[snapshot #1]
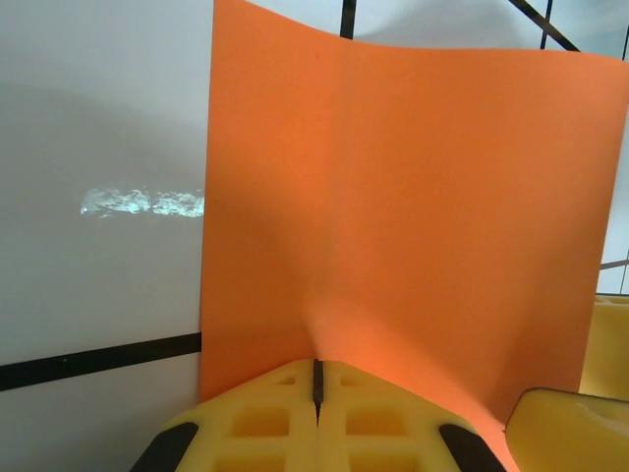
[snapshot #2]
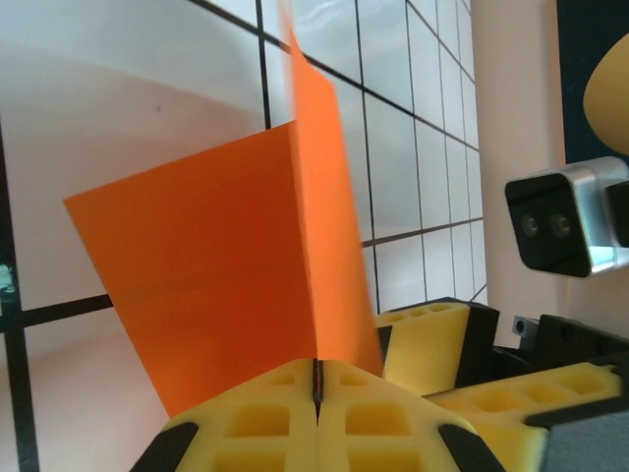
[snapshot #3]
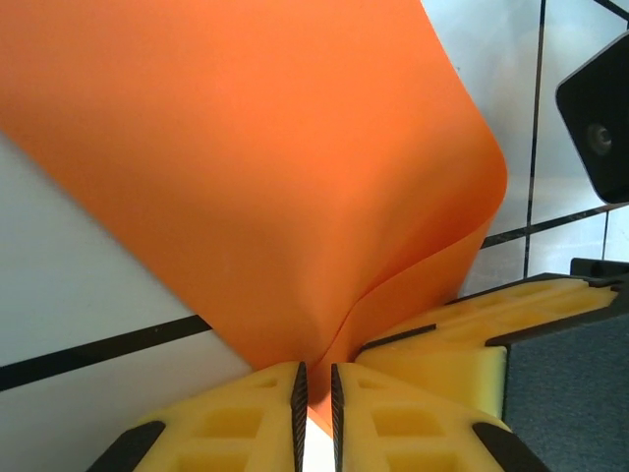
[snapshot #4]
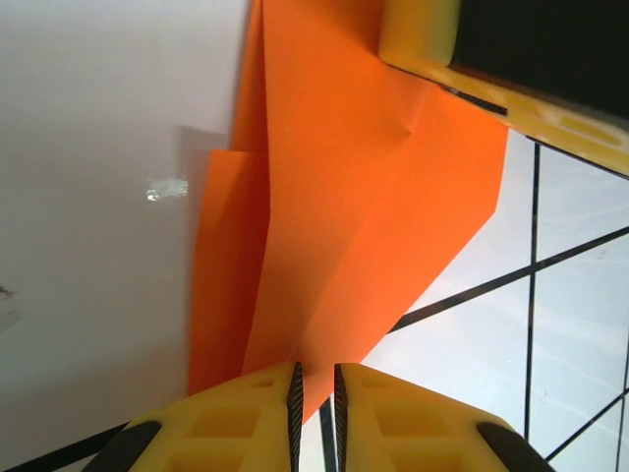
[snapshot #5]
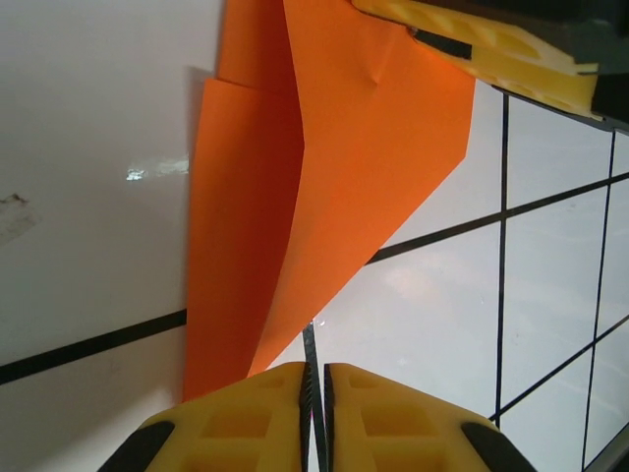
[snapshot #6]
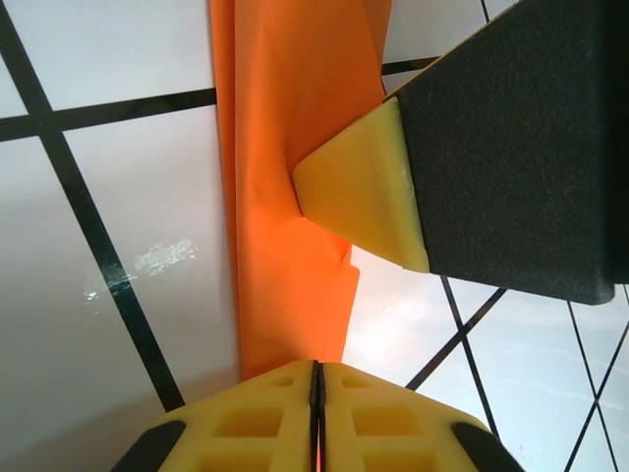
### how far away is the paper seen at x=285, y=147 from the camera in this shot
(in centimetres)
Estimated at 10.0 cm.

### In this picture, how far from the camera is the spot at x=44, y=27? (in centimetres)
Maybe 7.3 cm.

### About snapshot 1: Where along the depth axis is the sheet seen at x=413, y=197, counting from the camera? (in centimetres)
I'd say 9.9 cm.

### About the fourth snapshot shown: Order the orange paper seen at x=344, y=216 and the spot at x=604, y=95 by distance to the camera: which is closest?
Pretty sure it's the spot at x=604, y=95.

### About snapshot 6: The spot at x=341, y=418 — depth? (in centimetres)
It's 6.6 cm away.

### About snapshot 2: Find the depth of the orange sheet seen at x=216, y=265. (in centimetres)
Looks like 13.5 cm.

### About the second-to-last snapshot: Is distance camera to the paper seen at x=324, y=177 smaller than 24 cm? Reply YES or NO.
YES

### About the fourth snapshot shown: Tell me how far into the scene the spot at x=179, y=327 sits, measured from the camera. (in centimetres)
About 8.3 cm.

